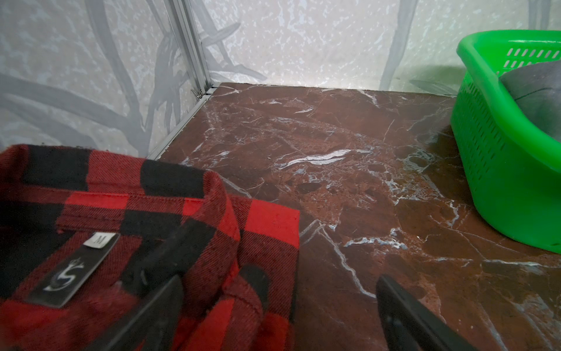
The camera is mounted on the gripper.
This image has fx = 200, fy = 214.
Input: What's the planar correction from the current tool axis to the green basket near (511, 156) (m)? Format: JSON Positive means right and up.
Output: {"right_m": 0.179, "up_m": 0.032}
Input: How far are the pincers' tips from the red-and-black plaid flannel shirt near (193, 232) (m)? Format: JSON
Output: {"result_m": 0.048}
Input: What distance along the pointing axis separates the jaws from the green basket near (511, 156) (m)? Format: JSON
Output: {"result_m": 0.076}
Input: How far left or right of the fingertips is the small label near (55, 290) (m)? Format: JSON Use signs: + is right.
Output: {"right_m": -0.103}
